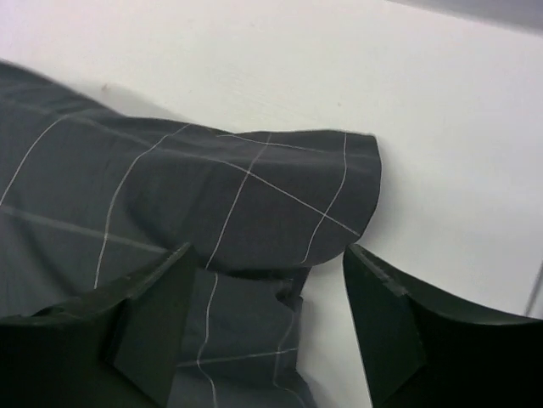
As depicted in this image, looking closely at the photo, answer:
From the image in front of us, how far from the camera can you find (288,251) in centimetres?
34.6

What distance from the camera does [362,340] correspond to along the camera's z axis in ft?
0.378

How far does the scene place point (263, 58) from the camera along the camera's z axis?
465 mm

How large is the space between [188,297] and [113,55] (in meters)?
0.509

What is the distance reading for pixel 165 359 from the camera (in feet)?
0.348

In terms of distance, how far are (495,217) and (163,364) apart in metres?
0.392

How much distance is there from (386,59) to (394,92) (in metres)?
0.048

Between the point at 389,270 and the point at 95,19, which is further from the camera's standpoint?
the point at 95,19

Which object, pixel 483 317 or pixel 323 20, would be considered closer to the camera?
pixel 483 317

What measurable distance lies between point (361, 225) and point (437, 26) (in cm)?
28.9

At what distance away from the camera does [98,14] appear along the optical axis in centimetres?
53.8

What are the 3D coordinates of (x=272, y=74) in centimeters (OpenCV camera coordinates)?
(0.6, -17.6, 45.8)

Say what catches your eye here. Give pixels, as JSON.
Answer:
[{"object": "pillowcase", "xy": [170, 187]}]

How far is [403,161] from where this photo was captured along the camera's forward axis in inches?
15.82

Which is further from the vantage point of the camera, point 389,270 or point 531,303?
point 531,303

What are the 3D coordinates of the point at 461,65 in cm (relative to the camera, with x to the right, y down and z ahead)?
(23.9, -17.0, 41.1)

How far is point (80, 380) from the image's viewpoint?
0.063 meters

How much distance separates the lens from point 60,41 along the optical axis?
543 mm
